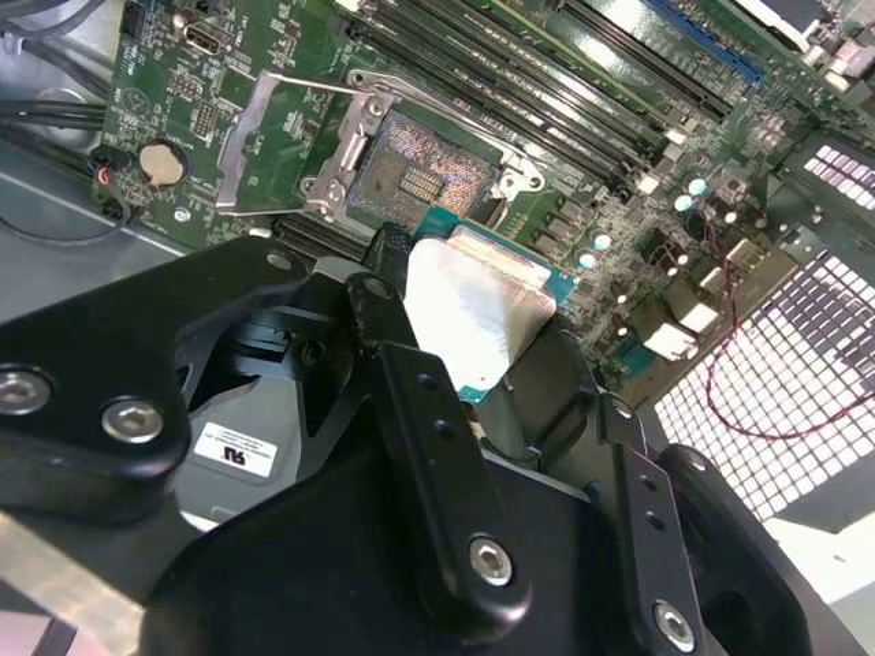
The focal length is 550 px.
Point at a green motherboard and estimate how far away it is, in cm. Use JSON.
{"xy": [618, 135], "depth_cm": 24.4}
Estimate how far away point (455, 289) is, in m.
0.140
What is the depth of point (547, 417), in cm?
13.2
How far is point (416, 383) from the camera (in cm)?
8.4
